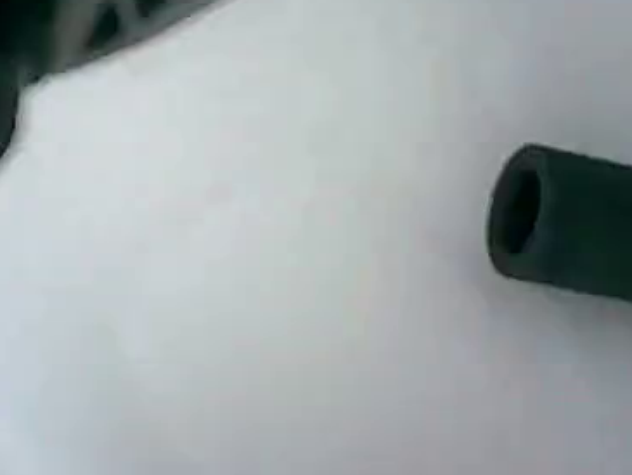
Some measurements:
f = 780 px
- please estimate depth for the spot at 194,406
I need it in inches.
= 4.1
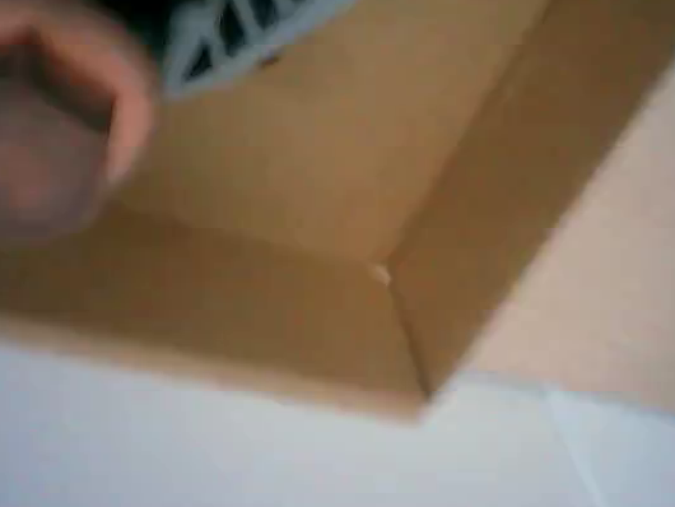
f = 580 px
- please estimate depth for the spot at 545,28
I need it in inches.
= 5.2
